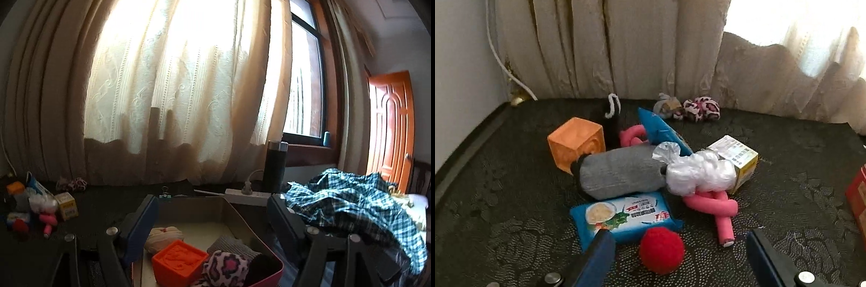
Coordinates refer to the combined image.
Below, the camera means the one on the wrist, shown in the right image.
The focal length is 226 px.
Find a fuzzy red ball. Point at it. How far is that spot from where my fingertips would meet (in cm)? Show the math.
Where the fingertips would meet: pixel (679, 230), depth ≈ 13.1 cm
Fuzzy red ball: pixel (662, 250), depth ≈ 17.7 cm
Forward = object depth - fingertip depth = 17.7 - 13.1 = 4.6 cm
Right of the fingertips ≈ -1.4 cm
Down from the fingertips ≈ 2.9 cm
Straight-line distance = sqrt(forward^2 + right^2 + down^2) = sqrt(4.6^2 + (-1.4)^2 + 2.9^2) = 5.6 cm
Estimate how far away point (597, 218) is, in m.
0.207
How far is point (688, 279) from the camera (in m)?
0.192
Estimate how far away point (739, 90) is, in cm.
43.4
